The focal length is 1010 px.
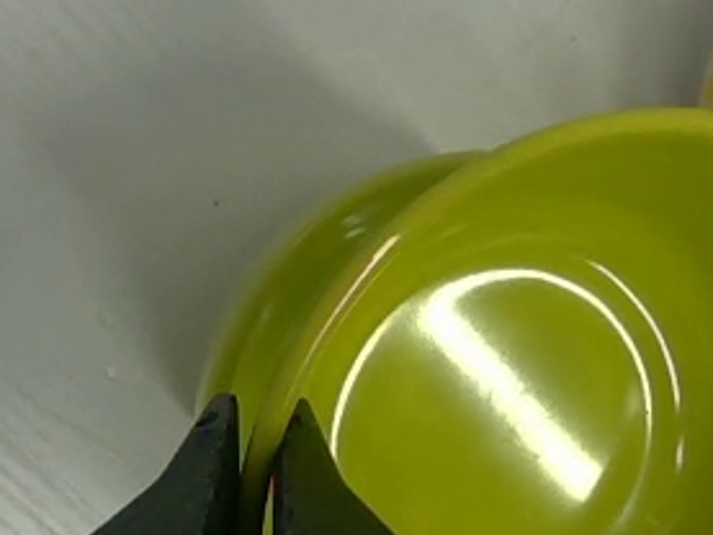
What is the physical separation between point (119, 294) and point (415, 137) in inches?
3.21

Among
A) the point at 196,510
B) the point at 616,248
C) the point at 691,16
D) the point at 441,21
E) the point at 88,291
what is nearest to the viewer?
the point at 196,510

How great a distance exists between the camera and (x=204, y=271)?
234mm

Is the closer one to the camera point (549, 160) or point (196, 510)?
point (196, 510)

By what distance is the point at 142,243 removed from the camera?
0.747ft

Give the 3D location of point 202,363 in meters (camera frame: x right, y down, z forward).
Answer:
(-0.037, 0.023, 0.238)

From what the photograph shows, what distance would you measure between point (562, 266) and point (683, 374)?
1.24 inches

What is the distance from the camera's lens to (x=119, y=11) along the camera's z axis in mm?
218

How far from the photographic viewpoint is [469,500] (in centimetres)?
17.8

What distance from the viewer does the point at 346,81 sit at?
9.46 inches

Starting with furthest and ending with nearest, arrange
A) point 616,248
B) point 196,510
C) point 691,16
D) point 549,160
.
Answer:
point 691,16 → point 616,248 → point 549,160 → point 196,510

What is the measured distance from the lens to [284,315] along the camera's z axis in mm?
173

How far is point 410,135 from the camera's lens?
249mm

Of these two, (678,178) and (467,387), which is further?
(467,387)

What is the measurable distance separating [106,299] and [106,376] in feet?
0.060

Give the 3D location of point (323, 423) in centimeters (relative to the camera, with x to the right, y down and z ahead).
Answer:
(-0.6, 2.6, 16.9)

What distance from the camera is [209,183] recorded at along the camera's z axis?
231 mm

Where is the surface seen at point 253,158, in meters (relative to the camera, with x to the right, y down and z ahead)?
(-0.024, -0.025, 0.235)

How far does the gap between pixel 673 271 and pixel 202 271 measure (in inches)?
4.29

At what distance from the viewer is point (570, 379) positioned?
181mm
